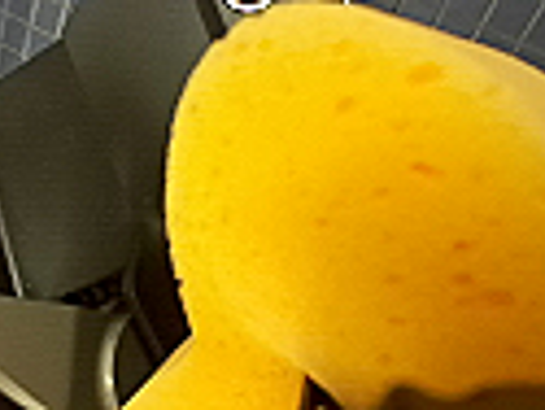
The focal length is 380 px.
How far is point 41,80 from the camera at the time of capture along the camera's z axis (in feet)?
1.265

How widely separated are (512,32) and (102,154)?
19.75 inches

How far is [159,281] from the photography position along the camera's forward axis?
0.304 m

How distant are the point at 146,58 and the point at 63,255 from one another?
0.721ft

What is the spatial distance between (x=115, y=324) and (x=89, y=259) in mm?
123

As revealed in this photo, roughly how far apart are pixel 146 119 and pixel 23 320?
0.546 ft

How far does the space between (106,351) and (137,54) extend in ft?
0.735

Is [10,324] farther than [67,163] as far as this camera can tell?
No

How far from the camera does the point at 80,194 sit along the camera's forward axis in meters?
0.377

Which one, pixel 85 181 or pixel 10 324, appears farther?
pixel 85 181

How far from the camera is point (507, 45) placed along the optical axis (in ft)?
1.553

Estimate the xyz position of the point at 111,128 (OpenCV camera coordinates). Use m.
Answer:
(-0.134, -0.064, 0.320)

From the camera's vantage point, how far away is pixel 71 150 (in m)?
0.376

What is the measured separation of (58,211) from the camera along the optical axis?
387 millimetres

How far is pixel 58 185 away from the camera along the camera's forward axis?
385mm

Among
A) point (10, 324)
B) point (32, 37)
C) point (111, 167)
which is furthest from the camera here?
point (32, 37)

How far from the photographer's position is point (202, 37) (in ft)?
0.939

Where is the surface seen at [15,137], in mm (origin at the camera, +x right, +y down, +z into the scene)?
(-268, -70, 402)

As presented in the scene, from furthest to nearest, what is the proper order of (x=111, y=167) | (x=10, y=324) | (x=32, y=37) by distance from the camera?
(x=32, y=37), (x=111, y=167), (x=10, y=324)

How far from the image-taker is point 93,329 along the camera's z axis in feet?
0.891

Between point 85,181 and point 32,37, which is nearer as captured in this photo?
point 85,181

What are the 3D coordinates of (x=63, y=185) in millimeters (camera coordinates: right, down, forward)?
(-208, -19, 383)

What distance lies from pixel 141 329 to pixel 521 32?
54.2 centimetres
